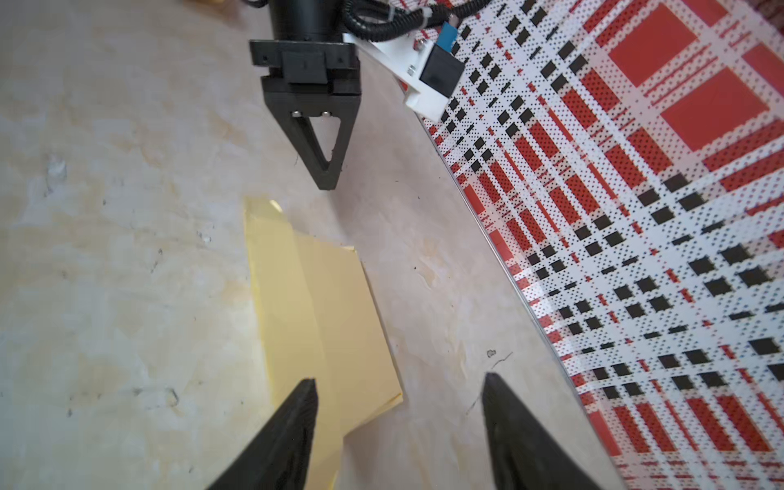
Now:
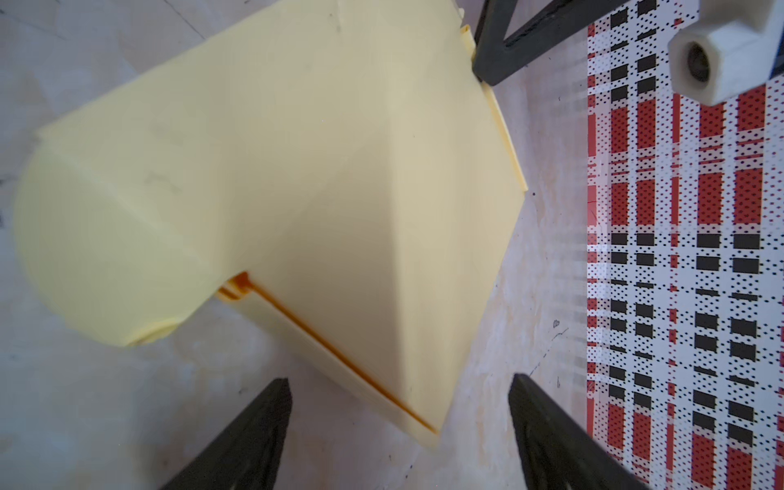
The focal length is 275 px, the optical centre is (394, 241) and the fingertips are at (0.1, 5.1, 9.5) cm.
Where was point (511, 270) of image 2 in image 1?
[409, 329]
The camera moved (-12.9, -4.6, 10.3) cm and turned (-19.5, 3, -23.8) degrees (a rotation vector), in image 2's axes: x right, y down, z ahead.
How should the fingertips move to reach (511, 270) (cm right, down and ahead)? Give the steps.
Same point in image 1: (409, 329)
Lens distortion: small
Without the rotation = (409, 329) rotated by (19.5, -3, 23.8) degrees = (378, 231)
Disparity in x = 378 - 511 = -133 px
Pixels from centre = 378 - 394 = -16 px
Depth = (focal length * move right - pixels from centre * move ahead) / disparity = (275 * (-12.9) - (-16) * 10.3) / (-133) = (-3547.5 - (-164.8)) / (-133) = -3382.7 / (-133) = 25.4 cm
Right of the camera: about 10.7 cm
Down from the camera: about 2.5 cm
From the fingertips = (right, down, depth) - fingertips = (10.7, 2.5, 25.4) - (0.1, 5.1, 9.5) = (10.6, -2.6, 15.9) cm
If I closed now, would that point be between the fingertips? no
